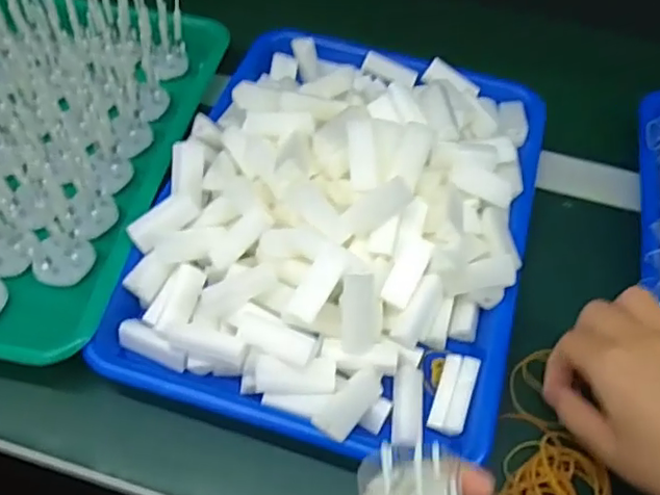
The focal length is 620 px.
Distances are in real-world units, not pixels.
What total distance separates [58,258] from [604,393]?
1.103 feet

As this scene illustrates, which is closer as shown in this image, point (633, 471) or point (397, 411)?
point (633, 471)

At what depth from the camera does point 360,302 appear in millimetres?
360

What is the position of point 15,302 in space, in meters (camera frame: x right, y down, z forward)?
(-0.205, 0.036, 0.401)

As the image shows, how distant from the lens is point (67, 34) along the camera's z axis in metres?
0.489

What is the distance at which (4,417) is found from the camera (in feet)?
1.222

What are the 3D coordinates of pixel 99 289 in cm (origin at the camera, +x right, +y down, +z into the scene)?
(-14.3, 2.6, 38.1)

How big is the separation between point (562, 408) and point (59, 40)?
450 millimetres

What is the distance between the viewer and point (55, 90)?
0.467m

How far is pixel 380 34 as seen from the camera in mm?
971

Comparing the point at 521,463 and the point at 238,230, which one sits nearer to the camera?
the point at 521,463

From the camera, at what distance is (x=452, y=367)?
0.375 metres

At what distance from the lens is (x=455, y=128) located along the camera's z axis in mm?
426

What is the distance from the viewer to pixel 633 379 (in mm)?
310

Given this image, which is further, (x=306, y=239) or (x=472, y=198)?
(x=472, y=198)

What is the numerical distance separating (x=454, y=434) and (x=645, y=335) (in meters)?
0.117

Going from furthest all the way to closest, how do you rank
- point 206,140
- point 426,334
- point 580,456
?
point 206,140 → point 426,334 → point 580,456

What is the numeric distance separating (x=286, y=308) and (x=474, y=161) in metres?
0.167

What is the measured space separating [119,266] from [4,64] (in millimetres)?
215

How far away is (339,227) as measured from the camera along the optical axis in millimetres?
391

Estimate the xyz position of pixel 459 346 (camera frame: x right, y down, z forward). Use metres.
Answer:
(0.083, 0.064, 0.397)

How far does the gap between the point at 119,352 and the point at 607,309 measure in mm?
294

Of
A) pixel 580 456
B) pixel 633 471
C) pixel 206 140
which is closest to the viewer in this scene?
pixel 633 471
